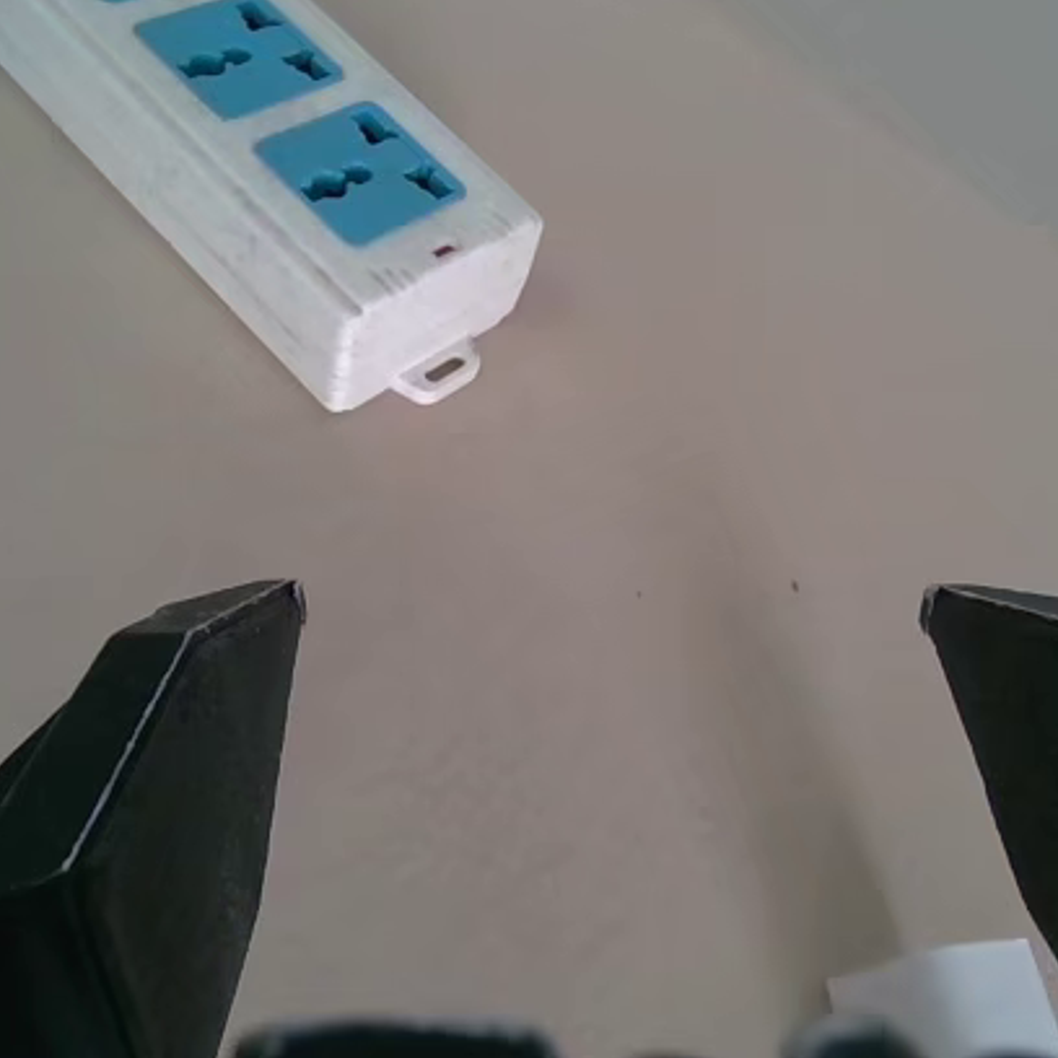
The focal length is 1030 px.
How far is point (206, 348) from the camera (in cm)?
22.9
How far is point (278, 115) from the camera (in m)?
0.22
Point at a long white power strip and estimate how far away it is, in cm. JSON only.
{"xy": [361, 242], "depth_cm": 21.3}
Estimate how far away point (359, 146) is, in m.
0.23
